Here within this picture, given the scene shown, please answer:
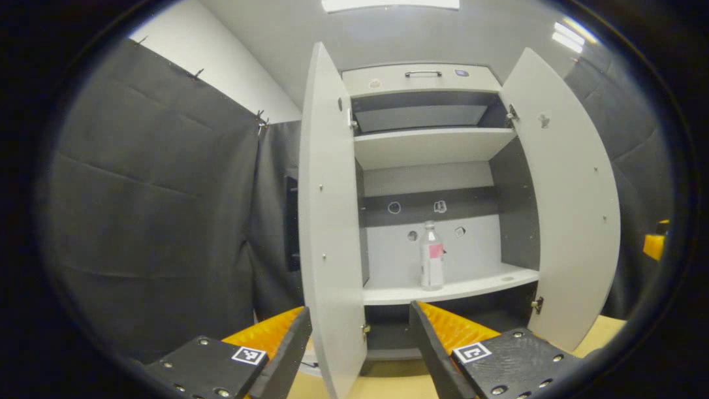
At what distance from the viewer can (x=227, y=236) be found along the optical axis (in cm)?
88.3

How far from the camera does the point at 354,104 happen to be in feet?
1.929

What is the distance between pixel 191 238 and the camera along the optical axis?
669mm

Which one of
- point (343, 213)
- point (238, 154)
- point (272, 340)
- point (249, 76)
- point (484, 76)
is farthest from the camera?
point (249, 76)

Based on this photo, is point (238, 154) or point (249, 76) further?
point (249, 76)

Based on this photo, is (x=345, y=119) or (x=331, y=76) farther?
(x=345, y=119)

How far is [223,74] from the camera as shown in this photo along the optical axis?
119.4cm

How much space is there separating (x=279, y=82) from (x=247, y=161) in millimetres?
1810

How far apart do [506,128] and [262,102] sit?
214.5cm

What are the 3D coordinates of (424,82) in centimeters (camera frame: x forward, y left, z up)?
(50.7, -20.7, 39.5)

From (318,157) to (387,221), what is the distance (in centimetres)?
53.4

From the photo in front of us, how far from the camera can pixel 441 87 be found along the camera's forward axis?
19.45 inches

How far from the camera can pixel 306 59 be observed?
1795mm

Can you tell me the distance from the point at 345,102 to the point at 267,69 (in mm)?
2298

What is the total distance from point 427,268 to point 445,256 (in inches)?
10.13

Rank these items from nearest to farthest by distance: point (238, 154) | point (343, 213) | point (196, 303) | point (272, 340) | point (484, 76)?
point (272, 340)
point (343, 213)
point (484, 76)
point (196, 303)
point (238, 154)

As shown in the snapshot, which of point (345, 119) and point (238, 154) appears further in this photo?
point (238, 154)

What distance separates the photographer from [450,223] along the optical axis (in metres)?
0.695

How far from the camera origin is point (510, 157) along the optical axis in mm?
522

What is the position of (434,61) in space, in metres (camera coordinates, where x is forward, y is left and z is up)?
(0.510, -0.266, 0.522)

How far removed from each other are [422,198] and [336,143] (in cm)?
48.4

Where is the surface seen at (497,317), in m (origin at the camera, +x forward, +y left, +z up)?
(0.453, -0.467, -0.431)

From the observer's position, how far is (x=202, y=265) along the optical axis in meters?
0.687
